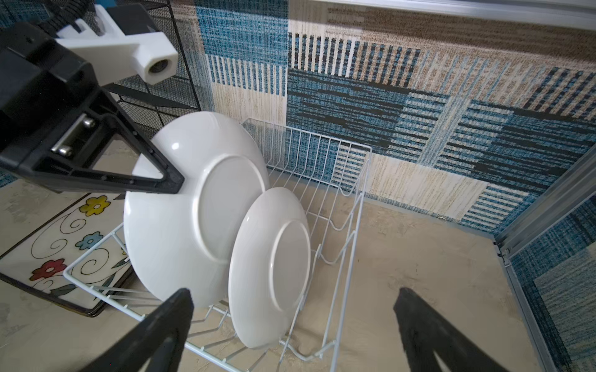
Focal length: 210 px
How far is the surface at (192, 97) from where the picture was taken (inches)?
22.4 in
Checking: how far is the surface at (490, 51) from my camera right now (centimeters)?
33.7 cm
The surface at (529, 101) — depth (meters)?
0.355 m
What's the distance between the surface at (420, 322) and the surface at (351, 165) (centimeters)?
48.1 cm
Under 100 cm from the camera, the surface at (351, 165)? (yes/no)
yes
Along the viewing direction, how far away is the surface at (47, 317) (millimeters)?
322 mm
